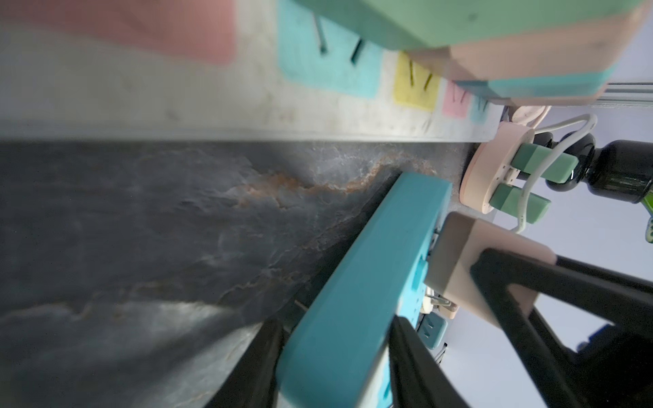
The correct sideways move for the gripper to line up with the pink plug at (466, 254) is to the right.
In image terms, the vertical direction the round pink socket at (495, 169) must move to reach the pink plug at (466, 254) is down.
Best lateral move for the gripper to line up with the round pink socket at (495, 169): right.
